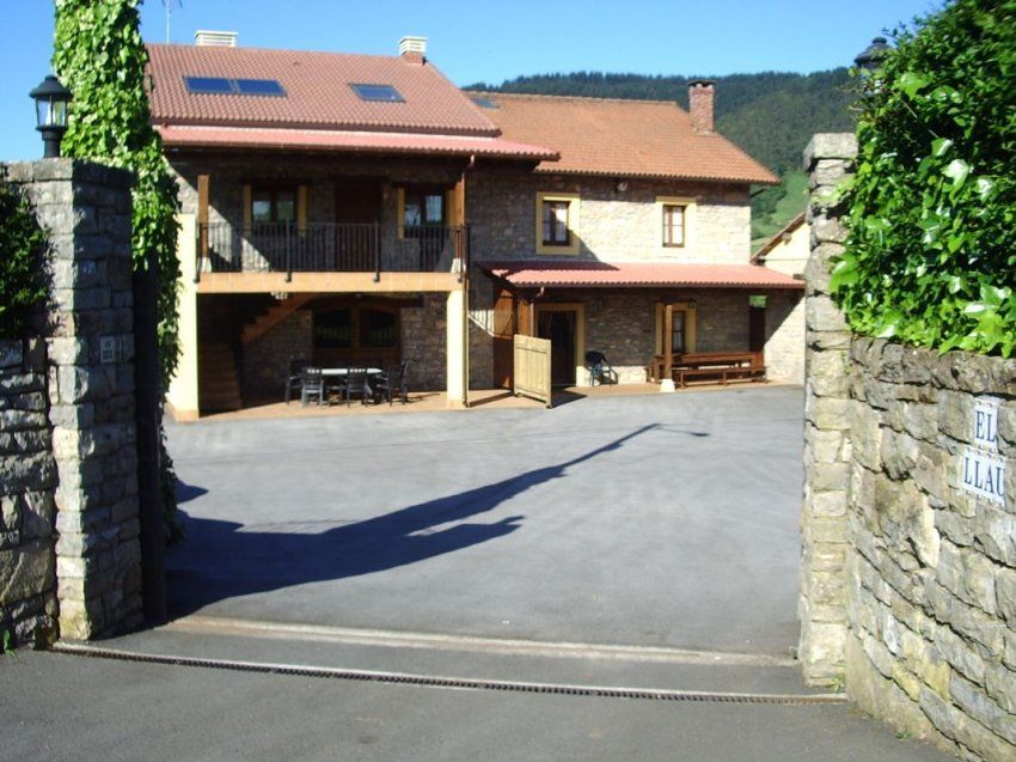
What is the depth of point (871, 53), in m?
5.770
